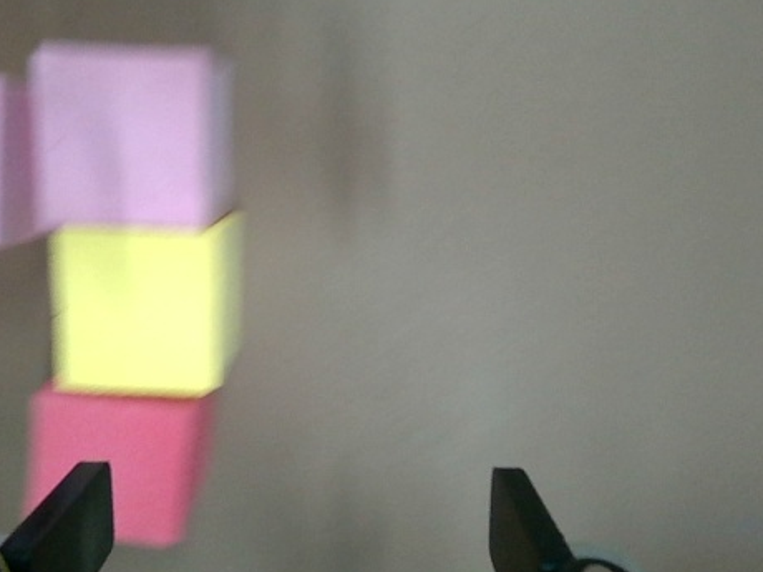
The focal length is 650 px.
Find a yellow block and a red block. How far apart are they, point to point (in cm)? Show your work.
Yellow block: pixel (145, 299), depth ≈ 23.7 cm
Red block: pixel (151, 440), depth ≈ 25.1 cm
Difference across the image ≈ 5.6 cm
Depth difference = 25.1 − 23.7 = 1.4 cm
Straight-line distance = √(difference across the image² + depth difference²) = √(5.6² + 1.4²) = 5.8 cm
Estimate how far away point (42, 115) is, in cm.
22.2
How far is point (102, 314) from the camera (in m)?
0.237
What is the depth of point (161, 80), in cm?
22.2
